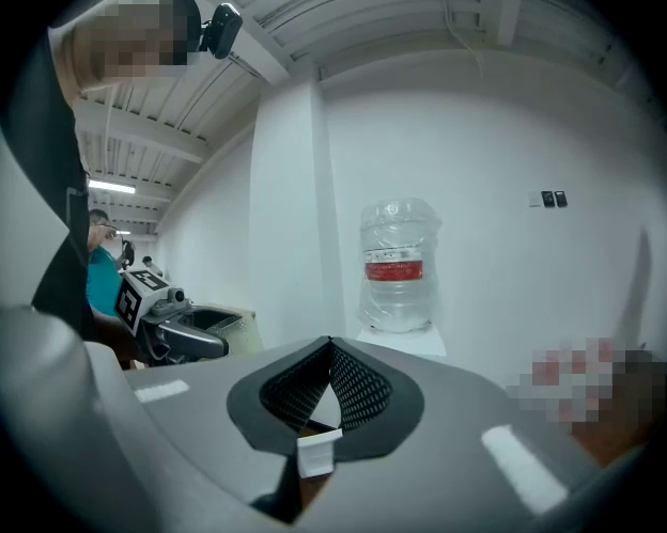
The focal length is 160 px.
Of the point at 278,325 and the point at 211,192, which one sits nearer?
the point at 278,325

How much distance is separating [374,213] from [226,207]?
1.592 metres

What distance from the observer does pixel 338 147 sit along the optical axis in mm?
936

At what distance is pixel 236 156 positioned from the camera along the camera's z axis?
1365 mm

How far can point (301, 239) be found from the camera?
81.6 centimetres

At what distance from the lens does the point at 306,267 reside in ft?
2.657

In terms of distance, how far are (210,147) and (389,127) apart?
2.352 metres

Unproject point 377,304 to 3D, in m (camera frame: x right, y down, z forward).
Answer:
(0.147, 0.128, 0.519)

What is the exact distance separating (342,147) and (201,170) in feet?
7.044

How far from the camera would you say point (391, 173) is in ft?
2.672

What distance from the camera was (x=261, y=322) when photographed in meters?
0.973

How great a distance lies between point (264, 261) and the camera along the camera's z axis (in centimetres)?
93.3

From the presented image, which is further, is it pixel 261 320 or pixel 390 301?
pixel 261 320

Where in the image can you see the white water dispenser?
(398,272)

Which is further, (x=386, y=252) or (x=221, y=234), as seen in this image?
(x=221, y=234)

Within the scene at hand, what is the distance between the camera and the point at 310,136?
786 millimetres

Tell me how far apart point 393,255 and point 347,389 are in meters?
0.447

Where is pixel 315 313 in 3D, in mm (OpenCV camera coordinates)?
(-89, 238, 798)
